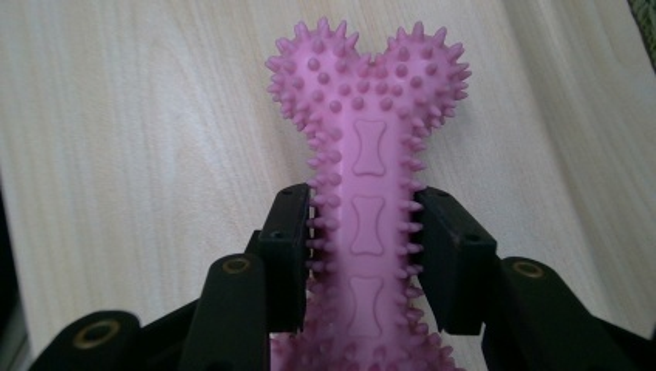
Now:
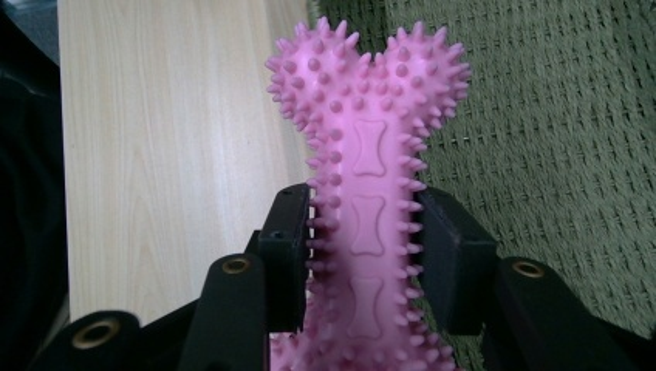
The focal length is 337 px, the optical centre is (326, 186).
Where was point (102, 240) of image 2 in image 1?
[83, 146]
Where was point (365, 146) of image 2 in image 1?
moved
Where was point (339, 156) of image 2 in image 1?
moved
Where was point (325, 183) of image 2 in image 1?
moved
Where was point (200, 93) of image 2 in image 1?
out of view
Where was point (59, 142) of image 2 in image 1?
out of view
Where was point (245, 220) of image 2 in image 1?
hidden
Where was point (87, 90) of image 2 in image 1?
out of view
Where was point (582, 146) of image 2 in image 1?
out of view
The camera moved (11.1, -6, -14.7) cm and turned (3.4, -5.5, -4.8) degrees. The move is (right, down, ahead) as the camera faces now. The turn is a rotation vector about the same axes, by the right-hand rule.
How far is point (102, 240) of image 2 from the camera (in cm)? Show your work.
Match in image 1: (83, 146)
Lens distortion: small
With the camera's turn undone = (83, 146) rotated by (-3.4, 5.5, 4.8) degrees = (133, 150)
Disparity in y = 150 - 240 = -90 px
Pixels from centre = 150 - 186 = -36 px
Depth = (focal length * move down - pixels from centre * move ahead) / disparity = (337 * (-6) - (-36) * (-14.7)) / (-90) = (-2022 - 529.2) / (-90) = -2551.2 / (-90) = 28.3 cm
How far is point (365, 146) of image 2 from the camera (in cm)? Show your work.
Match in image 1: it moved, so can't triangulate
Depth by eye: about 8.2 cm
